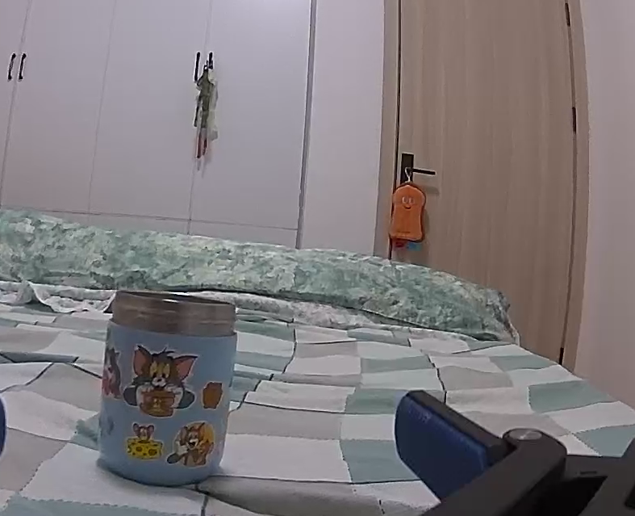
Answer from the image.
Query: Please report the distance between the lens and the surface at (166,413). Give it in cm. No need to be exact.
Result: 33
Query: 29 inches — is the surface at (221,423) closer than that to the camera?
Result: Yes
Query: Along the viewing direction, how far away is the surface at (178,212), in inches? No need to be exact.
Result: 92
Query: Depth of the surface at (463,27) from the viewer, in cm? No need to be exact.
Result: 238
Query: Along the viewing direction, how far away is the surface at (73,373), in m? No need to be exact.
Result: 0.57
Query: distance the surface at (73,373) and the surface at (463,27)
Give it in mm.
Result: 2287
